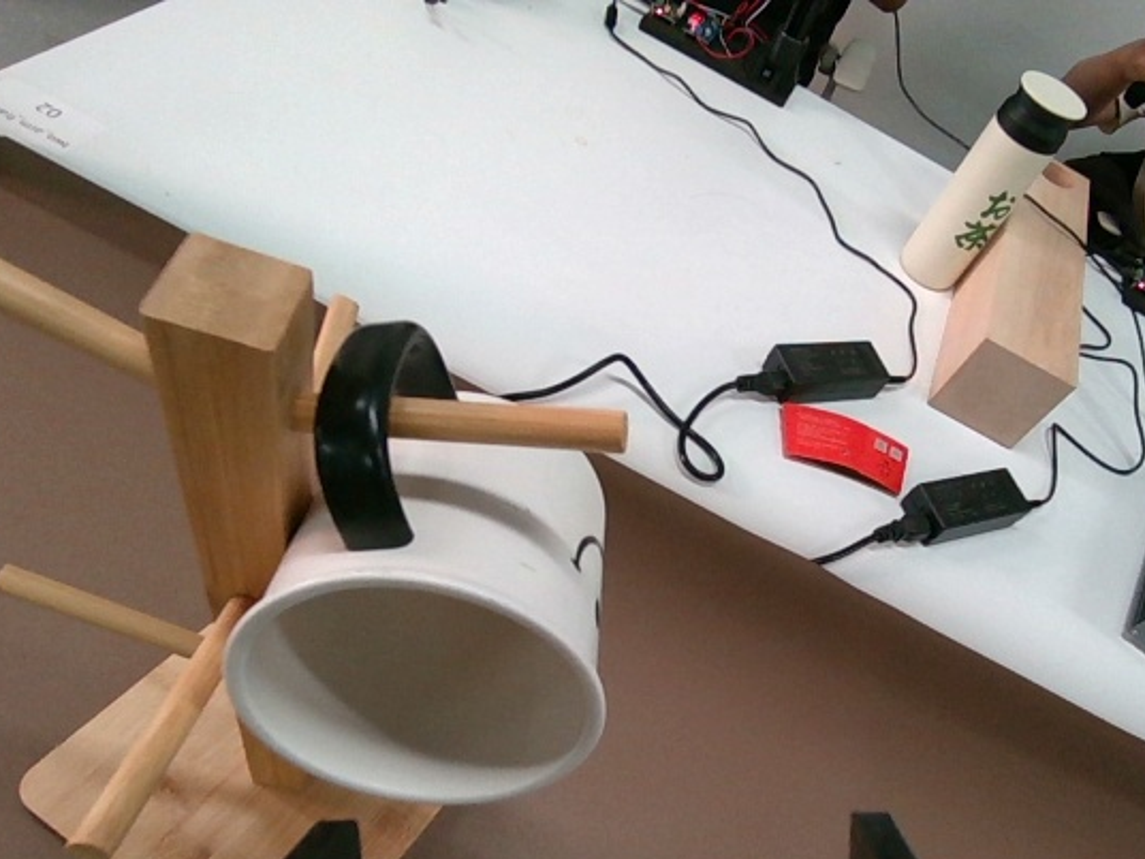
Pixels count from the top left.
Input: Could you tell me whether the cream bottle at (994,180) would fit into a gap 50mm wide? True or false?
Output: false
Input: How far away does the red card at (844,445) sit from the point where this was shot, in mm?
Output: 696
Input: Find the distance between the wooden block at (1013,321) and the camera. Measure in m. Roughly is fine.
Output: 0.74
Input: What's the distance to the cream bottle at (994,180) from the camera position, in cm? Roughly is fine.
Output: 79
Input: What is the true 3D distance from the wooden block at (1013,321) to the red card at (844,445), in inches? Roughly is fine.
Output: 8
